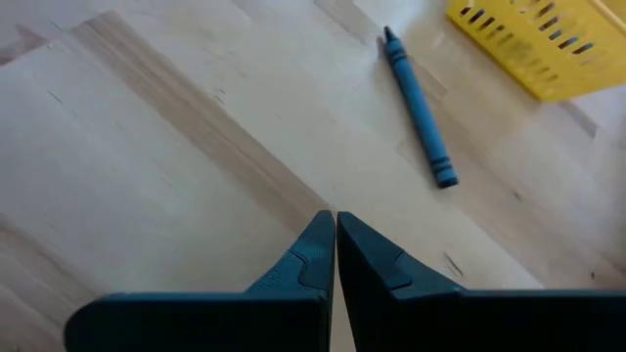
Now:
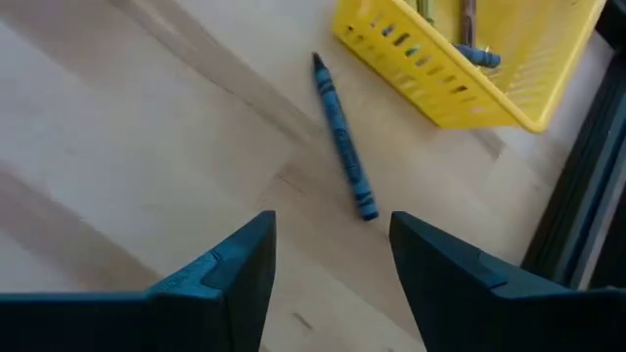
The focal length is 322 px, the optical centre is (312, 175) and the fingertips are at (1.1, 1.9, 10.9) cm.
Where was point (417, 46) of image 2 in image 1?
[557, 15]
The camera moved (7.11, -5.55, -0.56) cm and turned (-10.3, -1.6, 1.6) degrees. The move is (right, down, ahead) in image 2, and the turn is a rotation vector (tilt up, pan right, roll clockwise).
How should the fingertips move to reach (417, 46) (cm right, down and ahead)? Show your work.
Match in image 1: (557, 15)
Lens distortion: small
Without the rotation = (557, 15) rotated by (10.3, 1.6, -1.6) degrees = (597, -79)
Disparity in x = 597 − 417 = 180 px
Pixels from centre = 597 − 312 = 285 px
Depth = (focal length × move right − pixels from centre × move ahead) ÷ disparity = (322 × 7.11 − 285 × (-0.56)) ÷ 180 = (2289.42 − (-159.6)) ÷ 180 = 2449.02 ÷ 180 = 13.6 cm
Right of the camera = (x − centre x) × depth ÷ focal length = (417 − 312) × 13.6 ÷ 322 = 4.4 cm
Down from the camera = (y − centre y) × depth ÷ focal length = (46 − 175) × 13.6 ÷ 322 = -5.4 cm
Offset = (right, down, depth) − fingertips = (4.4, -5.4, 13.6) − (1.1, 1.9, 10.9) = (3.3, -7.3, 2.7) cm
Is that point where the fingertips would close? no
